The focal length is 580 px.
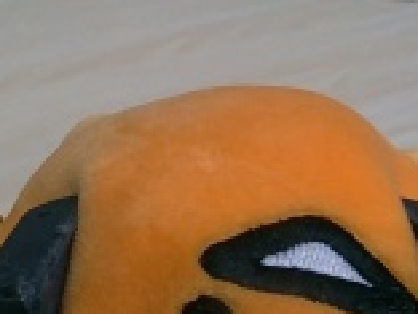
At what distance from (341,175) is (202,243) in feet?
0.084

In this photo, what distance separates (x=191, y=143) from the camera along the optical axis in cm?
9.7

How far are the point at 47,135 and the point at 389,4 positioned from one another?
0.308m

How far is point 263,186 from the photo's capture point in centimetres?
8.9

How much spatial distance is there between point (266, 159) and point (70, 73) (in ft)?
0.842

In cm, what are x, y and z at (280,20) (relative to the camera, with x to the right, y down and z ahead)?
(4.9, -9.5, 42.0)

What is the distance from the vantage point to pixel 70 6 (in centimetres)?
38.9

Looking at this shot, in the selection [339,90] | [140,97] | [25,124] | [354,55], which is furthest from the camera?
[354,55]

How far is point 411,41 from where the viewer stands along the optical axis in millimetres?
426

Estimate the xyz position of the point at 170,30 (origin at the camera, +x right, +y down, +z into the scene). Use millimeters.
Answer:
(-26, -81, 385)

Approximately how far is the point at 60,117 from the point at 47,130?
13mm

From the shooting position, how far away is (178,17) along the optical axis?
40.1cm

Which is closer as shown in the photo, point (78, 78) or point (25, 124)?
point (25, 124)

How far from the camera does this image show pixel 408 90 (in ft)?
1.226

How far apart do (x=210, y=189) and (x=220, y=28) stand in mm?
322

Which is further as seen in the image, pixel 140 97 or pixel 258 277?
pixel 140 97

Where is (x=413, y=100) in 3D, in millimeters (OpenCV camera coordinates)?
(125, -34, 365)

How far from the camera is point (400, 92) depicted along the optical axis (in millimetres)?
370

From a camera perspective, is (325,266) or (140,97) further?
(140,97)

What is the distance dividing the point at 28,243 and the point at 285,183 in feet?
0.129

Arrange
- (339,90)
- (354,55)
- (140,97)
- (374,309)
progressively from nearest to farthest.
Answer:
(374,309), (140,97), (339,90), (354,55)

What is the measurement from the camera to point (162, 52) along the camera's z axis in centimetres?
36.2

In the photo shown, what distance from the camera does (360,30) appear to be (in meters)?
0.427
